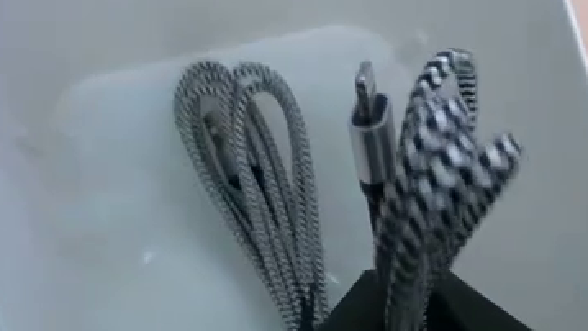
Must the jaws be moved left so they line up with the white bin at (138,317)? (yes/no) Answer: yes
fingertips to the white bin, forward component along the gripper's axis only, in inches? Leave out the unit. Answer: 1.7
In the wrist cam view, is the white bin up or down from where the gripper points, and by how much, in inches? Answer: down 1.3
